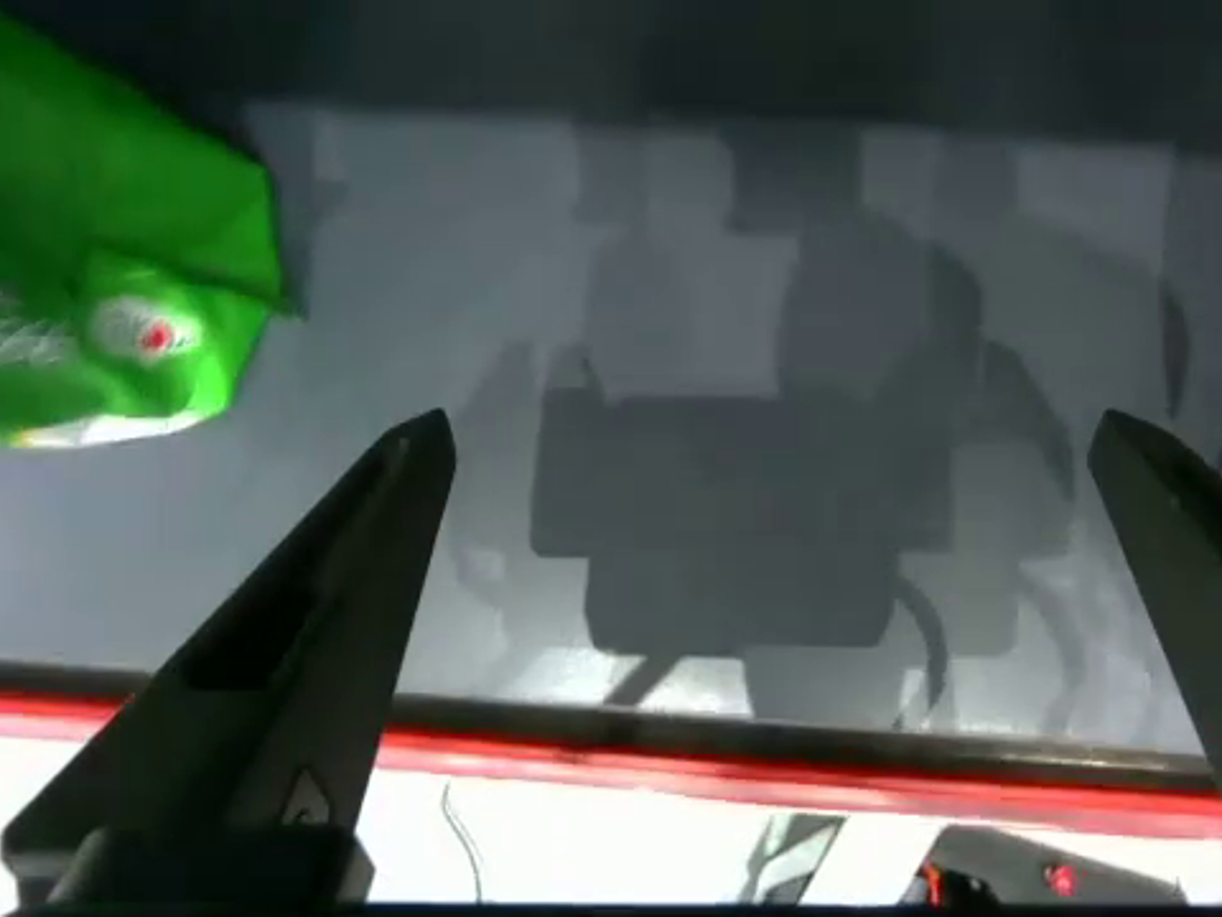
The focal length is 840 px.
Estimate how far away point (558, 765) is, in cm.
17.8
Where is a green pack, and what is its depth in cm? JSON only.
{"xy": [54, 304], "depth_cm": 14.0}
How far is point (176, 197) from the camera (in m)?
0.16
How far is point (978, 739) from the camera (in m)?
0.18
